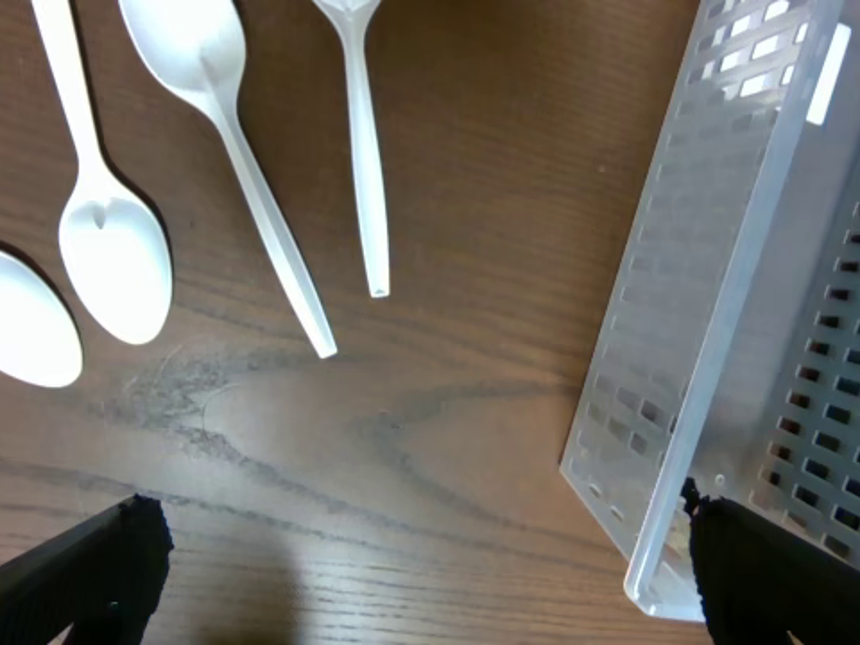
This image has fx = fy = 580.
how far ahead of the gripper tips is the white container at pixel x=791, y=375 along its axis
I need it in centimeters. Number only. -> 17.8
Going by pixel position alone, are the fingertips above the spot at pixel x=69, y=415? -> no
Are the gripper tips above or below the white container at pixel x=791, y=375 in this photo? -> below
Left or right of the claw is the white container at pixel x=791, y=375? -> right
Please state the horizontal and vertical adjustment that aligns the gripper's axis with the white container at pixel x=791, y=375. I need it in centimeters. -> right by 18.5, down by 7.9
